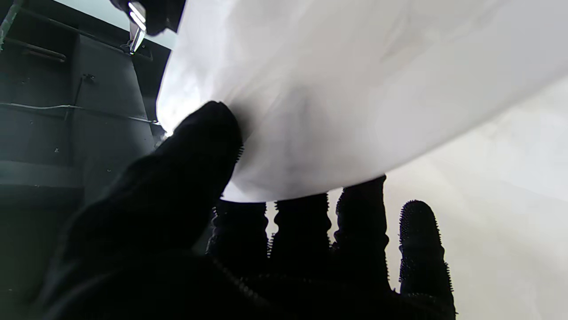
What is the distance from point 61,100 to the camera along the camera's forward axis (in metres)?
2.90

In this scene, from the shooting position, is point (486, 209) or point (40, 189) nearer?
point (486, 209)

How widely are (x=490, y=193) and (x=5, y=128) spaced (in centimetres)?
395.7

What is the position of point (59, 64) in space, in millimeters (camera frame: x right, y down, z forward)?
(-2953, -1284, 3089)

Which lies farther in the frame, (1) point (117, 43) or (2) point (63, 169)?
(1) point (117, 43)

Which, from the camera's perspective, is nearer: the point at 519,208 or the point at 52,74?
the point at 519,208

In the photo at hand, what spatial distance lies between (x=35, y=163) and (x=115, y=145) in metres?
0.73

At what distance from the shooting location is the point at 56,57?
308.5 centimetres

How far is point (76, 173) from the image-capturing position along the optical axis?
2620 mm

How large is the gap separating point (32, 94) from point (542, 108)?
423.6 cm

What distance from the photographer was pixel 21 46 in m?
2.95

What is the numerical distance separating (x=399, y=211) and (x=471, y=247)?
0.516 feet

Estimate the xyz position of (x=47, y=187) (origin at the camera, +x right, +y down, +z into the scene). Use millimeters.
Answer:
(-2455, 242, 2439)

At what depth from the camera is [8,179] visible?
2318 mm

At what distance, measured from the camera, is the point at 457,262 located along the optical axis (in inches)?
19.43

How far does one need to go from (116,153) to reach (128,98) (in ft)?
2.83

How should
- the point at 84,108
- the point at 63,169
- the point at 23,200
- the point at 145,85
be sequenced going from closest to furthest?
the point at 23,200 < the point at 63,169 < the point at 84,108 < the point at 145,85

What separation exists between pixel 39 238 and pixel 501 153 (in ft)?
10.95

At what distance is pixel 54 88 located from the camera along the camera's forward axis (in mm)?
2928

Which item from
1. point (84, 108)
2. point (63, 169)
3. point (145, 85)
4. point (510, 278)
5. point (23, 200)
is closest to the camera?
point (510, 278)

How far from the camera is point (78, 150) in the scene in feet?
8.94

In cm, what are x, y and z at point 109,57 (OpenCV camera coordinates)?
(-252.2, -151.3, 340.3)

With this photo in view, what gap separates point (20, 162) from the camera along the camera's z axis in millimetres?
2437
